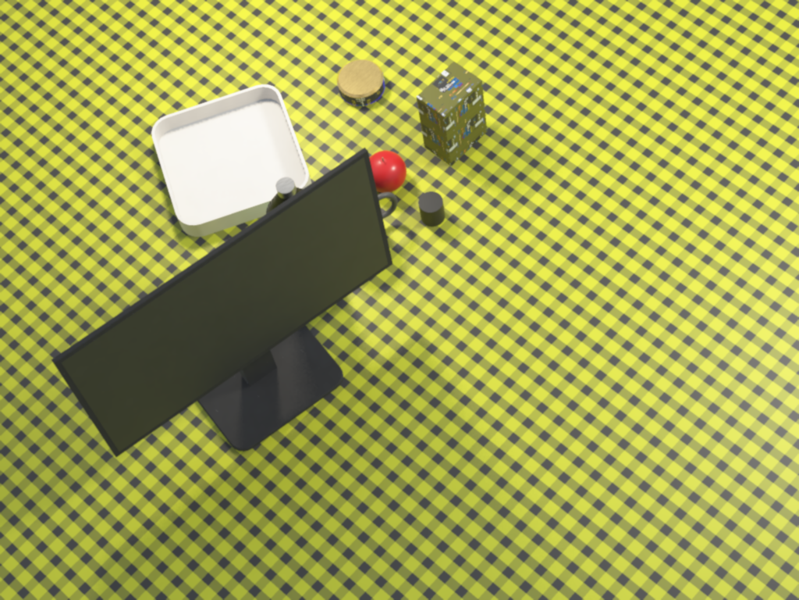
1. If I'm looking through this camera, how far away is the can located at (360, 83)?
Around 2.90 m
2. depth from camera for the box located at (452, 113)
Around 2.72 m
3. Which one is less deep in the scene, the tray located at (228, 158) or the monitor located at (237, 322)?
The monitor
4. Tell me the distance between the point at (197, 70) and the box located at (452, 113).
Around 0.55 m
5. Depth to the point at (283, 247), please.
Around 2.40 m
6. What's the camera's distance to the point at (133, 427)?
Around 2.50 m
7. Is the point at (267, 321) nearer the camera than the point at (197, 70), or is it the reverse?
The point at (267, 321)
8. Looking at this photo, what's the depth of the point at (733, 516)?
Around 2.48 m
